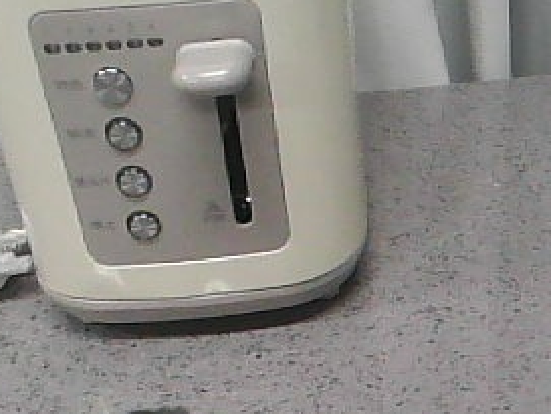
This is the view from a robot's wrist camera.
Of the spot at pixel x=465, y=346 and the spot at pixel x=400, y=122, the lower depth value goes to the spot at pixel x=465, y=346.
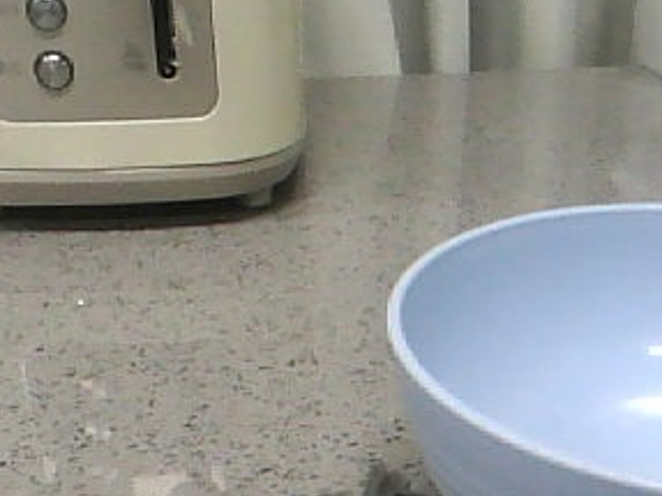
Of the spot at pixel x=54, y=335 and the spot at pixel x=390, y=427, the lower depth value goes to the spot at pixel x=390, y=427.
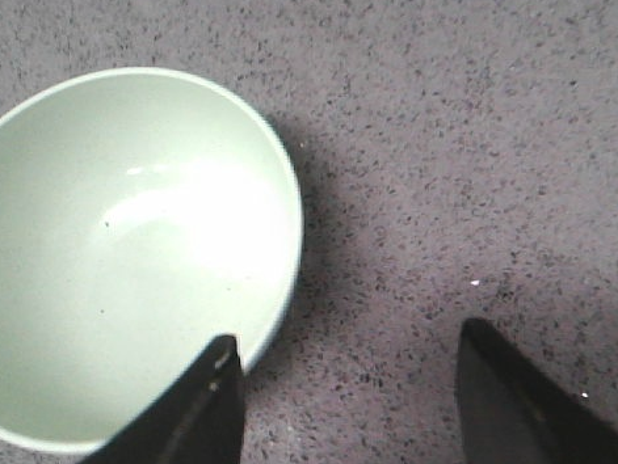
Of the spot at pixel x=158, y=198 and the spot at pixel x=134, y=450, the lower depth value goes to the spot at pixel x=134, y=450.
